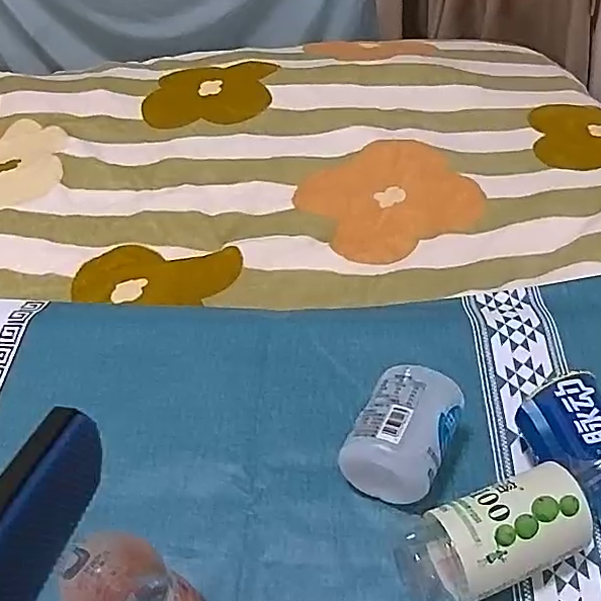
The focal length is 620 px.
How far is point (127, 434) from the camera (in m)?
0.421
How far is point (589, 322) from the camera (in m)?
0.495
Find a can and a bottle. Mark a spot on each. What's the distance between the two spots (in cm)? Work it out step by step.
Can: at (574, 428), depth ≈ 35.3 cm
Bottle: at (402, 433), depth ≈ 35.5 cm
Gap across the image ≈ 10.6 cm
Depth gap = 35.5 − 35.3 = 0.2 cm
Total distance = √(gap across the image² + depth gap²) = √(10.6² + 0.2²) = 10.6 cm
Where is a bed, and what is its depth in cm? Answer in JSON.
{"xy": [192, 178], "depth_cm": 98.2}
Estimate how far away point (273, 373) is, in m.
0.467
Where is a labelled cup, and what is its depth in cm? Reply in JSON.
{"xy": [496, 539], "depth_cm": 29.9}
